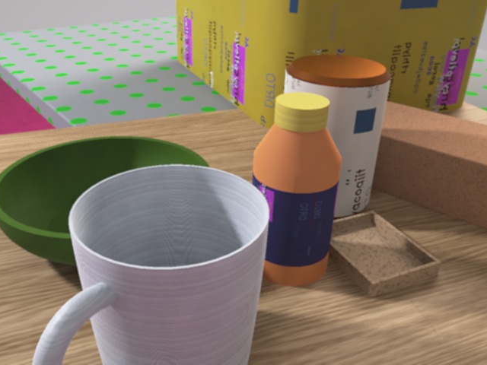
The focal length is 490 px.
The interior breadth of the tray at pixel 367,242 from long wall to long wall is 50mm.
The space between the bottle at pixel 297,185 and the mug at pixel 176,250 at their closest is 34mm.
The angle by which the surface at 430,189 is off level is 90 deg.
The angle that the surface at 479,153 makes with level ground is 0 deg.
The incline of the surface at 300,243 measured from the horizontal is 90 deg.
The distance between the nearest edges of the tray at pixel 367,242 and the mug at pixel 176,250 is 81mm.
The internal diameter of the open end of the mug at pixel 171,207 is 84mm.
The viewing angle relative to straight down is 62 deg.
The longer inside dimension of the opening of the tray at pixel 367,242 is 63mm.
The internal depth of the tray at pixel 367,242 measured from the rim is 8mm.
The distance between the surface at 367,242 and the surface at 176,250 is 144mm.
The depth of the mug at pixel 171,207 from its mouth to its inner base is 84mm.
